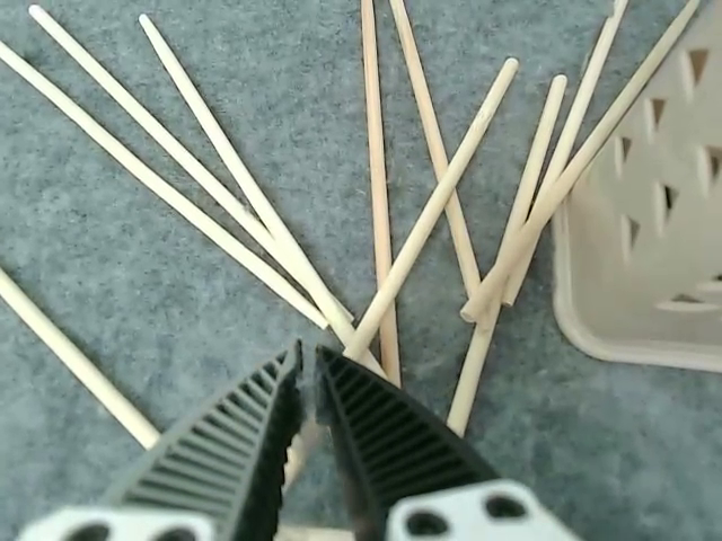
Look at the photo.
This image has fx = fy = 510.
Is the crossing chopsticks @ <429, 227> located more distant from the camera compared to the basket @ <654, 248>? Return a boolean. True
